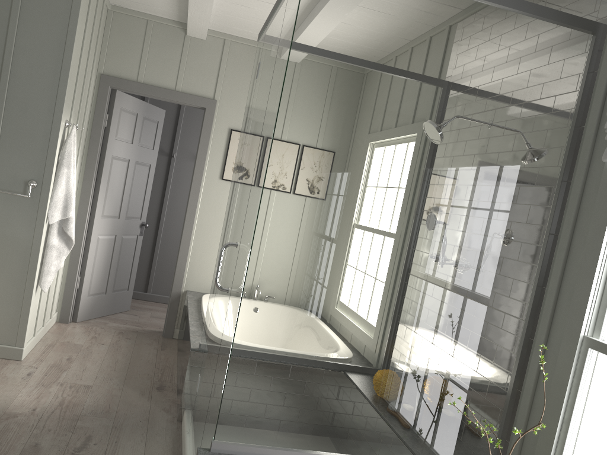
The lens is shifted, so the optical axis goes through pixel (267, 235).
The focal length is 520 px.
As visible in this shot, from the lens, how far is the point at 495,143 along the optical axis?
6.71 ft

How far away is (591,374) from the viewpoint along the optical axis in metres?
1.83

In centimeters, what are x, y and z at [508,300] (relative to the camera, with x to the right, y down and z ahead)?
(98, 26, 212)

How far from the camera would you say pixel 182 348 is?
12.7 feet

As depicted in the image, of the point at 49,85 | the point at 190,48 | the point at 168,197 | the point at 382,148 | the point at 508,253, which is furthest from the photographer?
the point at 168,197

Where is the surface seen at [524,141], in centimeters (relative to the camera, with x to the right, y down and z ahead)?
(102, -37, 206)

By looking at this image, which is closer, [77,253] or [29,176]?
[29,176]

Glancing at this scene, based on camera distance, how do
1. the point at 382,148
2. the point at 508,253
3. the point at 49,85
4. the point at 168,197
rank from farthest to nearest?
the point at 168,197, the point at 49,85, the point at 508,253, the point at 382,148

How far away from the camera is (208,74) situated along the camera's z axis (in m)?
4.63

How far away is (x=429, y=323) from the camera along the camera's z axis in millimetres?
2077

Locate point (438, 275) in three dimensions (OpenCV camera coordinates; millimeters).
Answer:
(675, 156, 2063)

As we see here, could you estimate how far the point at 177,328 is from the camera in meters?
4.83

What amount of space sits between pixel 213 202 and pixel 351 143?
2.92m

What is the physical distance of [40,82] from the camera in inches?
137

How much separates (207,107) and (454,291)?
10.4 ft

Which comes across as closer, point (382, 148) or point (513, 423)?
point (382, 148)

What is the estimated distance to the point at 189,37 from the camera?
15.0 ft

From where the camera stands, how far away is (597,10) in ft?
6.87

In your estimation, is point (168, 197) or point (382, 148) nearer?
point (382, 148)

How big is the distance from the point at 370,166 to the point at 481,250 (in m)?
0.57

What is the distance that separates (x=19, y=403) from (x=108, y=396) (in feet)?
1.73

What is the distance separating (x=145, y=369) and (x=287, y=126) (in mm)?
2640

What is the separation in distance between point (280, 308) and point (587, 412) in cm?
113
